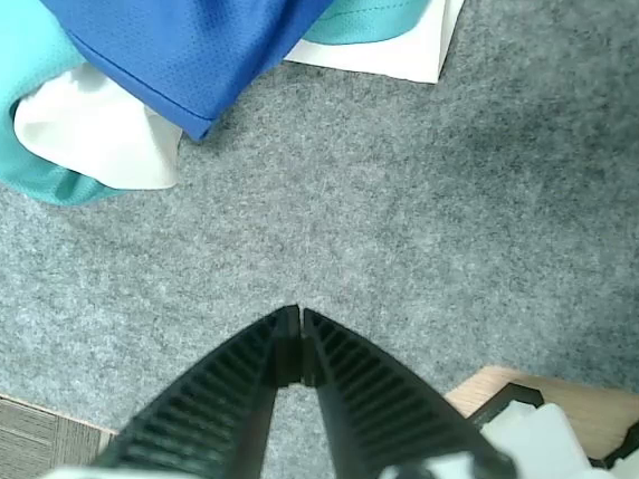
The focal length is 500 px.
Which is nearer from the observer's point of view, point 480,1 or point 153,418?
point 153,418

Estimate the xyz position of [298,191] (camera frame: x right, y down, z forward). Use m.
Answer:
(-0.009, -0.021, 0.219)

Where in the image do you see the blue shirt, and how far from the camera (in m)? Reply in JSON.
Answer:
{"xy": [188, 31], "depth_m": 0.140}

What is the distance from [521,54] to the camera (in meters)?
0.19

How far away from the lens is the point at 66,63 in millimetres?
150

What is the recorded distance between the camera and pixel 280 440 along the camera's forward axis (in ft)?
0.81

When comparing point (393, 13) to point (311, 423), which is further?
point (311, 423)

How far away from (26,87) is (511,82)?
167 mm

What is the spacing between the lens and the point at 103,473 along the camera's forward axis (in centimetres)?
7.6

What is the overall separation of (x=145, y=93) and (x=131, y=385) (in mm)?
165

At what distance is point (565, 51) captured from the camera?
7.38 inches

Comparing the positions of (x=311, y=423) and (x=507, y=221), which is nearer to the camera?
(x=507, y=221)

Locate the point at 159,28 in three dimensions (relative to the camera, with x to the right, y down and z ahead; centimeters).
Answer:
(-4.4, -5.8, 14.0)

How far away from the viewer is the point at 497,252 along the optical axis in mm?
205

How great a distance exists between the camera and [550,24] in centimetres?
18.7

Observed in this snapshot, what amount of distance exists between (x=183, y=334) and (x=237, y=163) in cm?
8.7

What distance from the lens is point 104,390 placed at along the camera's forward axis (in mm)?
261

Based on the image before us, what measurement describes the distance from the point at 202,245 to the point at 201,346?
0.164ft
